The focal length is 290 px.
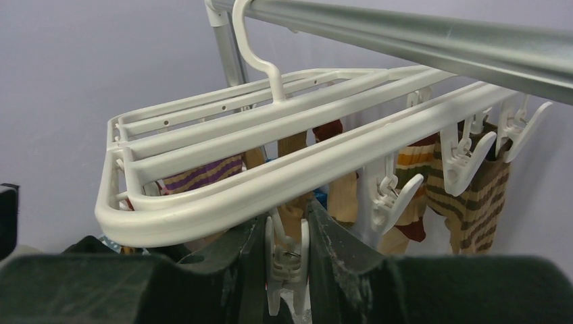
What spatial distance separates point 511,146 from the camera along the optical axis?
0.236 m

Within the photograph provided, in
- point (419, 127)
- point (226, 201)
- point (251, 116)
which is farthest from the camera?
point (251, 116)

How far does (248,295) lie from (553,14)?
1.262 feet

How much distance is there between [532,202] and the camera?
0.359 meters

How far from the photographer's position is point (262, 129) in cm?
18.9

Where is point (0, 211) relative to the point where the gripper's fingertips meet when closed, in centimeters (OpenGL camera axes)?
(-15.8, -0.7, -1.0)

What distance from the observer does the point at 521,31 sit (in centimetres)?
9.9

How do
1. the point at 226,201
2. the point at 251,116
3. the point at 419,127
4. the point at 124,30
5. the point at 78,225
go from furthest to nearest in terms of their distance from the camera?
the point at 78,225, the point at 124,30, the point at 251,116, the point at 419,127, the point at 226,201

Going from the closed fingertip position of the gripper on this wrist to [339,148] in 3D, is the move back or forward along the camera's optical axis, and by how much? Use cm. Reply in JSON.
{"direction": "back", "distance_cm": 2.1}

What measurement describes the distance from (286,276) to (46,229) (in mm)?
941

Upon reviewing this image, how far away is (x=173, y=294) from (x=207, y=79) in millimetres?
889

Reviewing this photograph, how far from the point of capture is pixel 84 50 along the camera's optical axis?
0.670 m

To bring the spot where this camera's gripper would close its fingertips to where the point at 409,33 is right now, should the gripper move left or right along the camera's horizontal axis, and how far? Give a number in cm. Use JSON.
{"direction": "right", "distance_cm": 5.6}

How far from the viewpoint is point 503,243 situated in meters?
0.410

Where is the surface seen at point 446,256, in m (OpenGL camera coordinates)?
(0.019, -0.011, -0.034)

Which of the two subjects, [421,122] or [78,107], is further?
[78,107]

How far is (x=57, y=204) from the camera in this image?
77.6 centimetres

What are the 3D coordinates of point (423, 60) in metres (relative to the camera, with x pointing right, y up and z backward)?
(0.062, 0.049, -0.134)

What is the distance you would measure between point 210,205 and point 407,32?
0.117m

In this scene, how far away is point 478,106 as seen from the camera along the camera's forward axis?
16.8 centimetres

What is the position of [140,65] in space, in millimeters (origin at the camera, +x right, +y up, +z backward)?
(-381, 256, -746)

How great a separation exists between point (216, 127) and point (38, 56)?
696 mm

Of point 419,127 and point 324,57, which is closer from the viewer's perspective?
point 419,127

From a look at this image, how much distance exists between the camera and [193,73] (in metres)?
0.826

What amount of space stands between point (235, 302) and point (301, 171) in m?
0.063

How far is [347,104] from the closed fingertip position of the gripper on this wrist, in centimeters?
8.8

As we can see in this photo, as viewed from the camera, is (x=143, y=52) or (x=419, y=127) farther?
(x=143, y=52)
